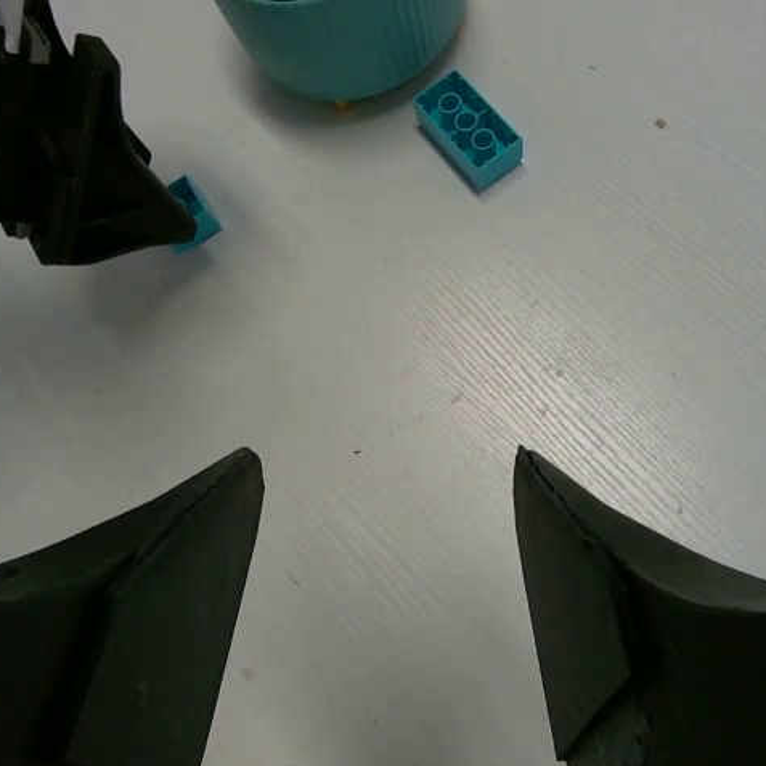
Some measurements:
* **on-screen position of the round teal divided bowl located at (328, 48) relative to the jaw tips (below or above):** Above.
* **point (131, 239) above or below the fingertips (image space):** Above.
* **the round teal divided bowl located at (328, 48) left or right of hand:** Left.
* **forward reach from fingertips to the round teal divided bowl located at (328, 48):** 27.1 cm.
